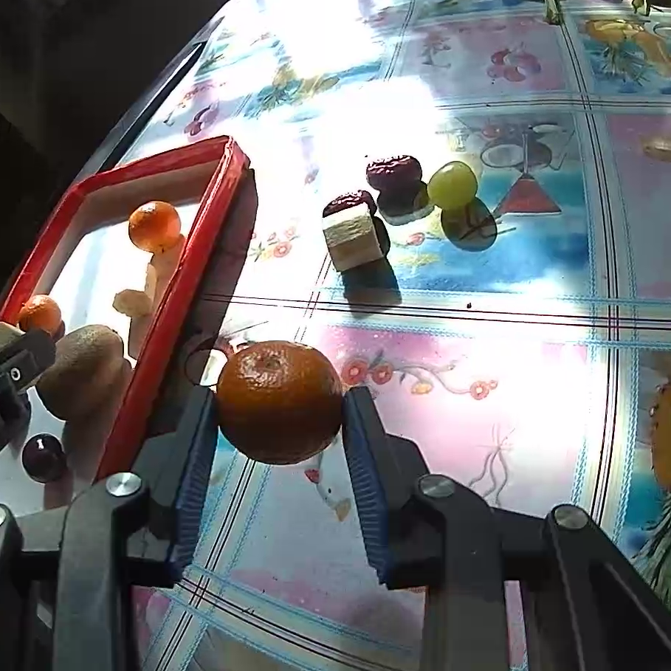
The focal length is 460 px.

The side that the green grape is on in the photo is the right.
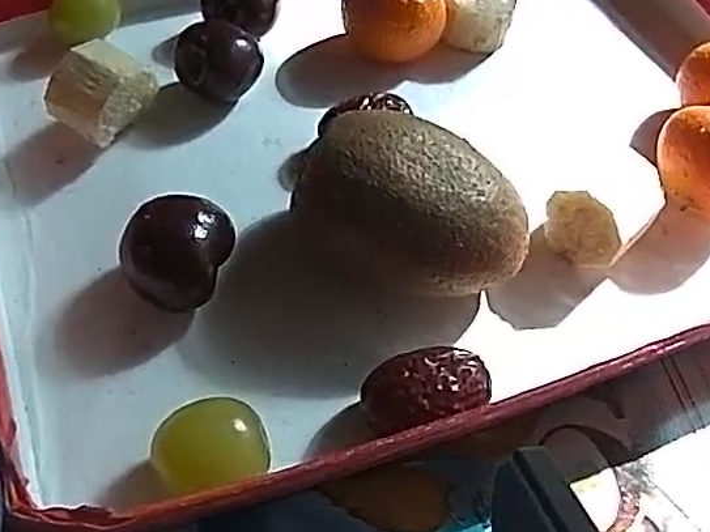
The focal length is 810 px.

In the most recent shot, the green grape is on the left.
